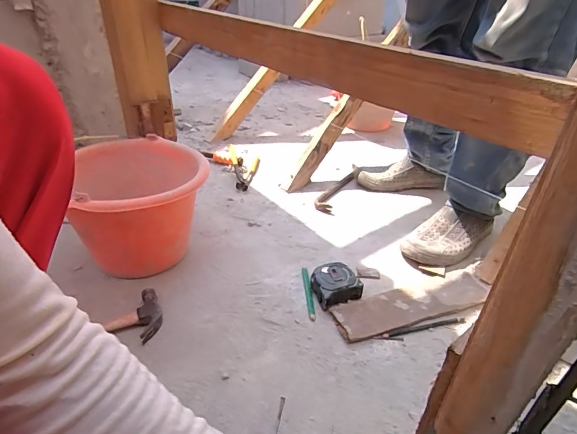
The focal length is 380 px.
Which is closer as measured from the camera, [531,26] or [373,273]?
[531,26]

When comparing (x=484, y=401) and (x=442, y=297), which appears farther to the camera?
(x=442, y=297)

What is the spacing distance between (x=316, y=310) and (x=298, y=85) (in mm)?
1456

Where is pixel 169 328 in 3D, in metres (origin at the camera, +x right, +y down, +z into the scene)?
(-0.202, 0.189, 0.642)

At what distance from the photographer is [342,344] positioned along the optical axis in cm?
62.1

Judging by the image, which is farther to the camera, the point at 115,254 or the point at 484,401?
the point at 115,254

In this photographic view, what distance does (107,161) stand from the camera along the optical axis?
77.0 centimetres

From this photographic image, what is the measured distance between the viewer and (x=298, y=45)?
488 mm

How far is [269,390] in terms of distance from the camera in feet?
1.813

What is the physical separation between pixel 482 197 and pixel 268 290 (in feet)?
1.526

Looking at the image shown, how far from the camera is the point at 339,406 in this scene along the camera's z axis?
1.751 ft

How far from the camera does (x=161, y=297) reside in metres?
0.698

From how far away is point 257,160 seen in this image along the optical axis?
1190mm

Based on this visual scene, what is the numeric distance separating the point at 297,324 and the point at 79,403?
42.2 centimetres

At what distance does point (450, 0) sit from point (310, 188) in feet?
1.760

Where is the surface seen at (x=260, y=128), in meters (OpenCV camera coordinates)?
(-0.106, -0.331, 1.416)

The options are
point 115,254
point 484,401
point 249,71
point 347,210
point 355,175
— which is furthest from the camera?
point 249,71

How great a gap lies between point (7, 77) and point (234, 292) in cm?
50.2

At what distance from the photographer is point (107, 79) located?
1.010 meters

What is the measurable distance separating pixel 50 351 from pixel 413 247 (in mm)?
665

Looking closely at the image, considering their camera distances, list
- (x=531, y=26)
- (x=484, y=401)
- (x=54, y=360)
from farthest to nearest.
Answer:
(x=531, y=26)
(x=484, y=401)
(x=54, y=360)

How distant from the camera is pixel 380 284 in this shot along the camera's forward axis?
74.1cm

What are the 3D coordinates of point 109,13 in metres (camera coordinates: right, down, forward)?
(-0.347, -0.393, 0.732)
